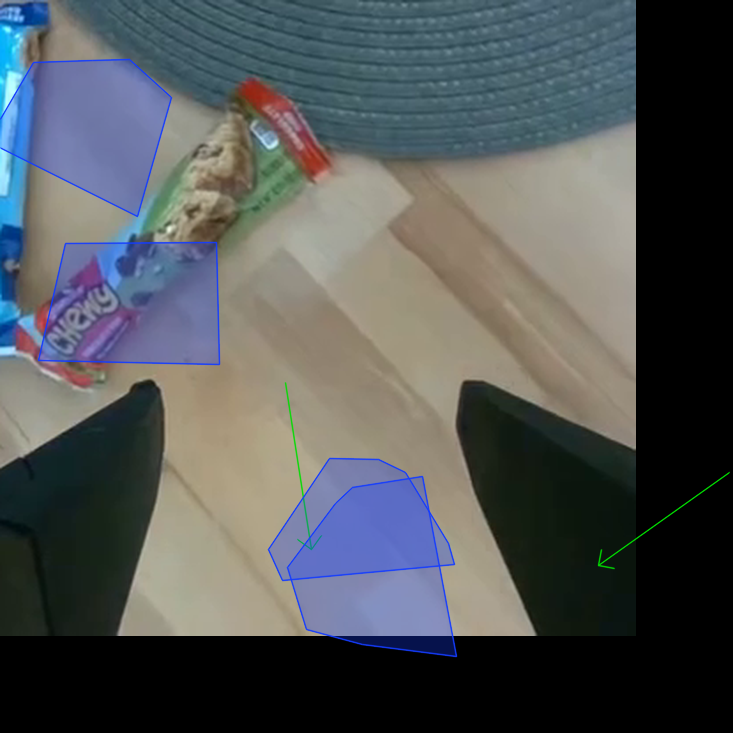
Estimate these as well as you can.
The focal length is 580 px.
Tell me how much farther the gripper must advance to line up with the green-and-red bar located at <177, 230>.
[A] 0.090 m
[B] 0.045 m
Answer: A
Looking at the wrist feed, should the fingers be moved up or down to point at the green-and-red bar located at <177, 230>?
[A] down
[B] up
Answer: B
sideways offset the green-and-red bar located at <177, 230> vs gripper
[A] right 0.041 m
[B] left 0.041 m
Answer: B
